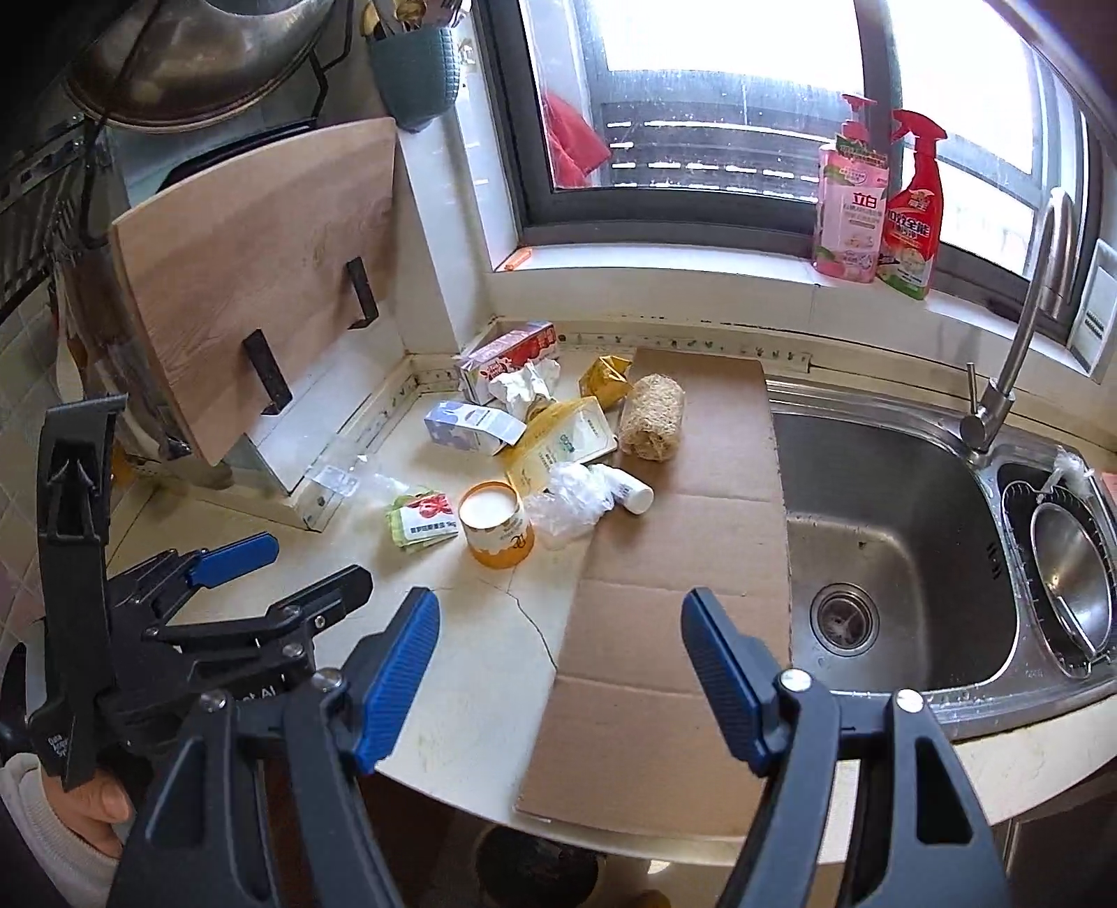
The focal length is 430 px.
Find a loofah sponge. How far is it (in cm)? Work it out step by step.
Position in the image: (649, 433)
Edges: (623, 412), (682, 421)
Size in pixels = √((682 - 623)² + (421 - 412)²) = 60 px
Physical size ≈ 5.6 cm
Distance = focal length · physical size / size in pixels = 430 · 5.6 / 60 = 40.1 cm
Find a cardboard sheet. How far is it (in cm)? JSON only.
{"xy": [630, 749], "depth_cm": 23.0}
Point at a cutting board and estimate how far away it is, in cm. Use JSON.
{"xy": [250, 244], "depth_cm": 21.8}
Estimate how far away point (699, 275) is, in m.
0.467
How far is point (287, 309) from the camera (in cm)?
29.7
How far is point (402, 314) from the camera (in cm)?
50.3
